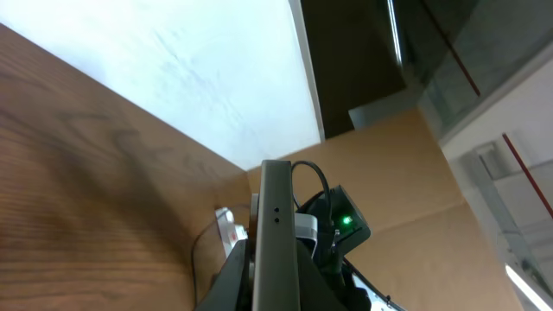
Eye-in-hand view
How far from the camera would you say the spot at pixel column 216, row 115 is? No need to be exact.
Answer: The camera is 73 centimeters from the spot at pixel column 216, row 115.
depth from camera for the spot at pixel column 517, row 52
No need to be exact.
Answer: Maybe 182 centimeters.
How far back from the lens is the spot at pixel column 8, row 184? No need to be exact.
Answer: I'd say 29 centimeters.
When you look at this photo, can you tell me which of the two, the spot at pixel column 314, row 136 or the spot at pixel column 460, row 144, is positioned farther away from the camera that took it?
Answer: My answer is the spot at pixel column 460, row 144.
Would you say the spot at pixel column 510, row 159 lies more than 500 centimeters from where the camera is?
Answer: Nope.
